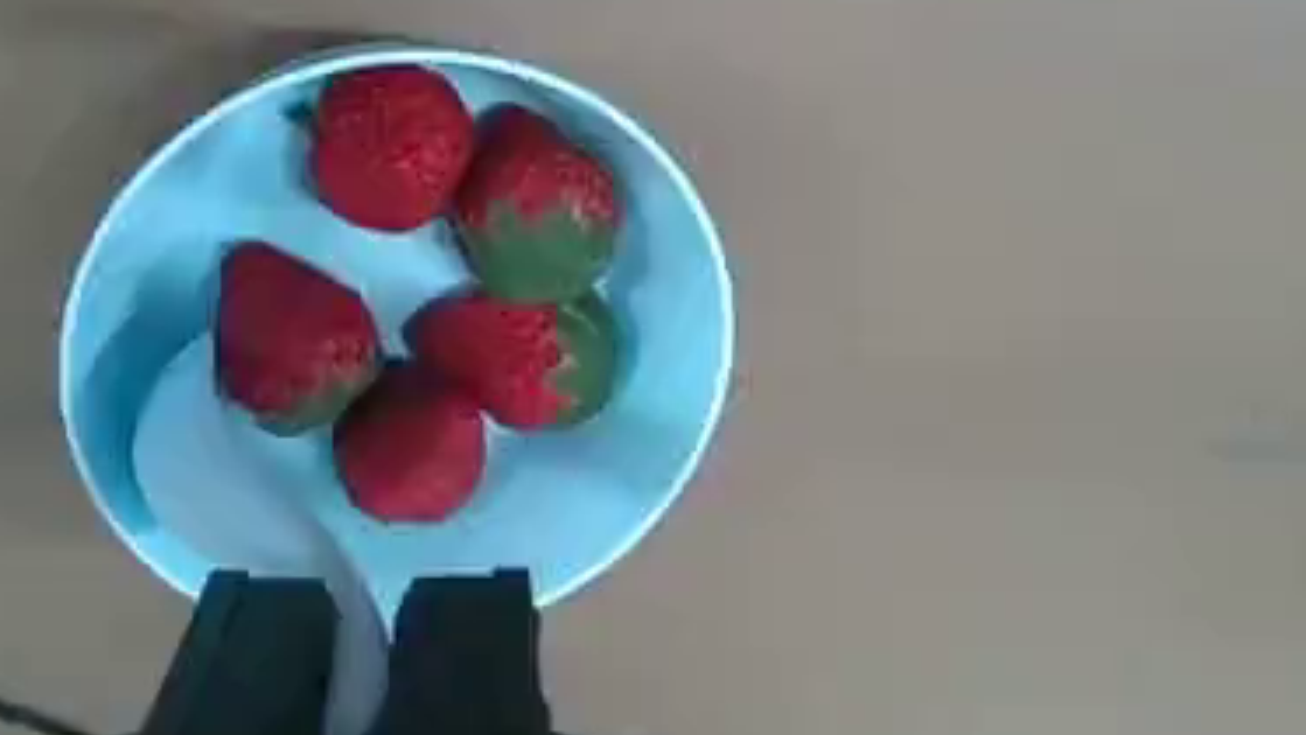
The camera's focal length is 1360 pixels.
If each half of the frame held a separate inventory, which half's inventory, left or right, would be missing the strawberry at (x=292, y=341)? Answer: right
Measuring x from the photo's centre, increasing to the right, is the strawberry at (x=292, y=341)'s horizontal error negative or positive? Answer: negative
